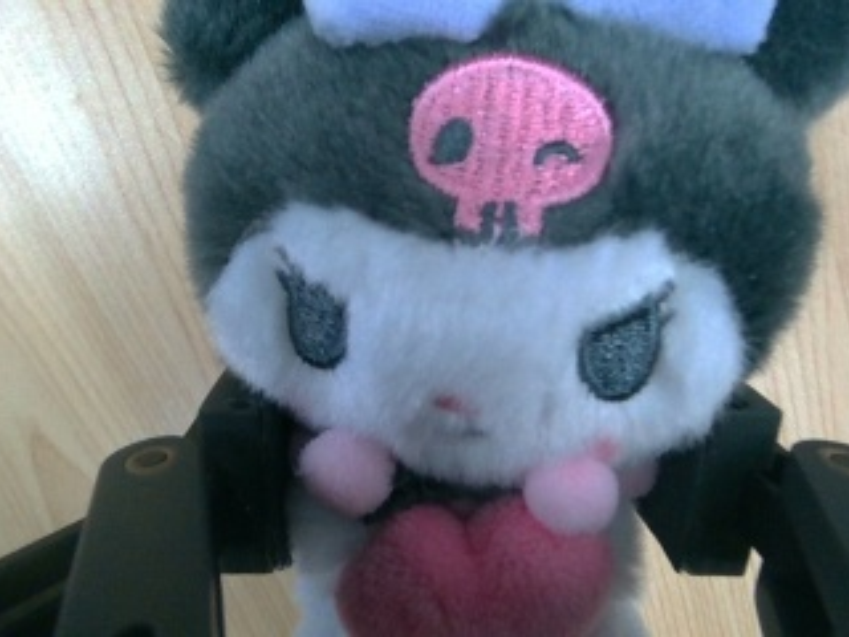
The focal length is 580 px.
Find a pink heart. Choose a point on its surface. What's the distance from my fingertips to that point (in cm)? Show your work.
Where the fingertips would meet: pixel (453, 351), depth ≈ 11.2 cm
Pink heart: pixel (484, 577), depth ≈ 6.4 cm
Forward = object depth - fingertip depth = 6.4 - 11.2 = -4.8 cm
Right of the fingertips ≈ 0.0 cm
Down from the fingertips ≈ 2.2 cm
Total distance = √(forward² + right² + down²) = √((-4.8)² + 0.0² + 2.2²) = 5.3 cm
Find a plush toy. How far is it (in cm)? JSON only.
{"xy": [505, 208], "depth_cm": 5.5}
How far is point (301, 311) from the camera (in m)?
0.06
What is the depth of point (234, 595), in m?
0.18
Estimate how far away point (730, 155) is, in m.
0.05
